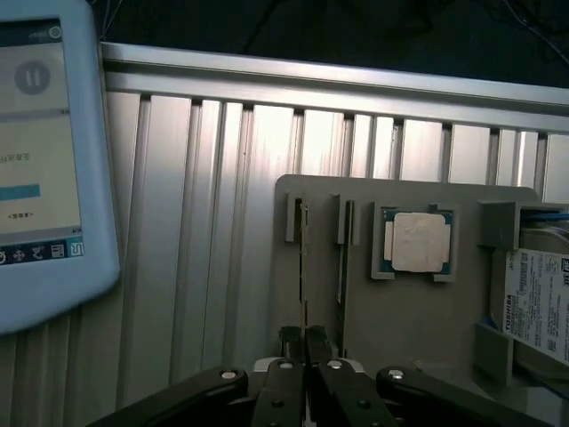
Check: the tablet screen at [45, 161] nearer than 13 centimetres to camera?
No.
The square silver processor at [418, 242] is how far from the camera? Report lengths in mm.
256 millimetres.
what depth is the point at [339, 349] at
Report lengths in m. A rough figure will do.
0.25 metres.
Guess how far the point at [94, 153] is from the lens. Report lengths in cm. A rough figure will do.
24 centimetres.
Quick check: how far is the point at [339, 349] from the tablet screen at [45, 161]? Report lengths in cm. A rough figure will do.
24 centimetres.
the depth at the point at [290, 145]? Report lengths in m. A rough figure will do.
0.27 metres.
